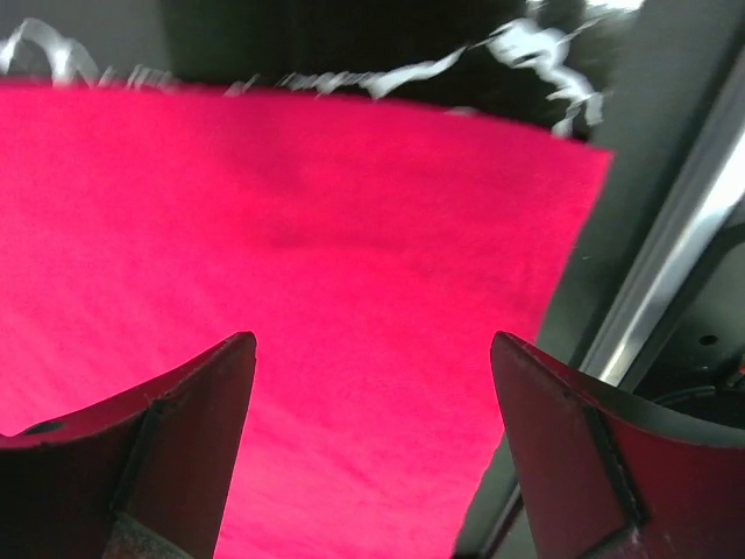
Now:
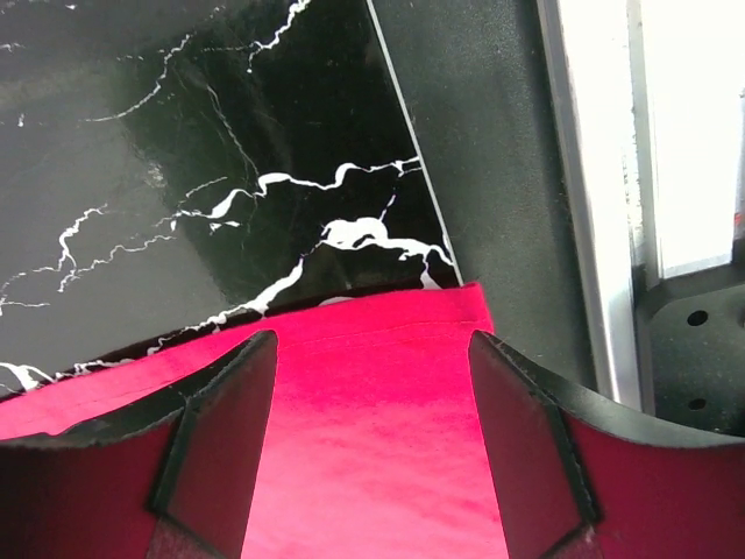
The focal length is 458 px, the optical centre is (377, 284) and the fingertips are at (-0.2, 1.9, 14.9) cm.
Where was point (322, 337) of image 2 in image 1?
[430, 147]
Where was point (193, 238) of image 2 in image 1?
out of view
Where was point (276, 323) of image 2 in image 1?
[390, 113]
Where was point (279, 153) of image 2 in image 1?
out of view
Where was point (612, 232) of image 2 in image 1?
out of view
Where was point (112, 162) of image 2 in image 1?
out of view
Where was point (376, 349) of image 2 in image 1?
[472, 182]
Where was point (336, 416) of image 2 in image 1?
[389, 238]
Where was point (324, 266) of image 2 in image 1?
[470, 70]
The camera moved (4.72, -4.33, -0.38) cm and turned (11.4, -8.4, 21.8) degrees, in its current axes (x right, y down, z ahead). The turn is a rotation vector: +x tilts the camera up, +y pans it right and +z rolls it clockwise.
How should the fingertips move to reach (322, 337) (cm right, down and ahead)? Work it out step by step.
Match in image 1: (430, 147)
Lens distortion: small
With the camera's turn undone = (430, 147) rotated by (-11.4, 8.4, -21.8) degrees = (457, 216)
Shift in x = 457 - 322 = 135 px
Pixels from centre = 457 - 377 = 80 px
Depth = (focal length * move right - pixels from centre * move ahead) / shift = (458 * 4.72 - 80 * (-0.38)) / 135 = (2161.76 - (-30.4)) / 135 = 2192.16 / 135 = 16.2 cm
Right of the camera = (x - centre x) * depth / focal length = (322 - 377) * 16.2 / 458 = -1.9 cm
Down from the camera = (y - centre y) * depth / focal length = (337 - 284) * 16.2 / 458 = 1.9 cm
From the fingertips = (right, down, depth) - fingertips = (-1.9, 1.9, 16.2) - (-0.2, 1.9, 14.9) = (-1.7, 0.0, 1.3) cm
Would the fingertips close on that exact spot? maybe
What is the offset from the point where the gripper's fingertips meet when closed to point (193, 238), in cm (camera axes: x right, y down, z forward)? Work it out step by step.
Match in image 1: out of view, so can't triangulate
Estimated depth: about 15.1 cm
Right of the camera = (x - centre x) * depth / focal length = (193 - 377) * 15.1 / 458 = -6.1 cm
Down from the camera = (y - centre y) * depth / focal length = (238 - 284) * 15.1 / 458 = -1.5 cm
From the fingertips = (right, down, depth) - fingertips = (-6.1, -1.5, 15.1) - (-0.2, 1.9, 14.9) = (-5.9, -3.4, 0.2) cm
Would the fingertips close on that exact spot? no
